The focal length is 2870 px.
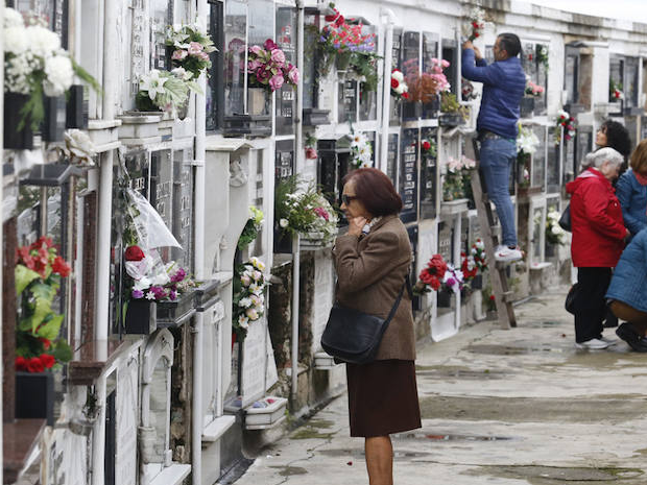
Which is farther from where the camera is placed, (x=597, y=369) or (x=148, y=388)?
(x=597, y=369)

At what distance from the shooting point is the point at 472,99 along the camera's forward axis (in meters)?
28.1

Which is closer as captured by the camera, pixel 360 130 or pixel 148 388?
pixel 148 388

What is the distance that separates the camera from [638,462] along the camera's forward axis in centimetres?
1670

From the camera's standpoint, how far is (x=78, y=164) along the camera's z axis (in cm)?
999

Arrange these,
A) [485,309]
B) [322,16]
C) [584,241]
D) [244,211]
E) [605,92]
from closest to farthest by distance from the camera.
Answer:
[244,211]
[322,16]
[584,241]
[485,309]
[605,92]

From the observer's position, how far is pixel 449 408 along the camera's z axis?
19878 mm

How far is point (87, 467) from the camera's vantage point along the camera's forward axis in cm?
1120

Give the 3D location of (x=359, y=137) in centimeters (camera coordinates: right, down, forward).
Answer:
(27, -79, 2141)

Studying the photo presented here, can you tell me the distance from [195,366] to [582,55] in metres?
21.9

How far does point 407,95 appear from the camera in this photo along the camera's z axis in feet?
79.3

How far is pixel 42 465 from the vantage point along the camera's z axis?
9.45 metres

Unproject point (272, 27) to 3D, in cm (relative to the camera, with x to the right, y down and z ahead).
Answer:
(-30, -128, 1711)

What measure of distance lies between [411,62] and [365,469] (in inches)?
343

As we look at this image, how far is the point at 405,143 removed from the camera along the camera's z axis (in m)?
24.6

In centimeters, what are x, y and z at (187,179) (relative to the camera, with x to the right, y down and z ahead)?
(-68, -31, 1438)

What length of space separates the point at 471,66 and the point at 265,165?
9.79 meters

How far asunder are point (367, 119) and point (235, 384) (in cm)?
605

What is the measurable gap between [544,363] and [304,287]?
436cm

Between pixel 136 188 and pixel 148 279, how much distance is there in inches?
15.9

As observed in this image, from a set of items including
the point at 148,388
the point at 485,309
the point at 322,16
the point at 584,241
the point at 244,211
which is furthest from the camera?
the point at 485,309

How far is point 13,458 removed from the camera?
7803mm

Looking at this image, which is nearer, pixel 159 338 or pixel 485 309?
pixel 159 338
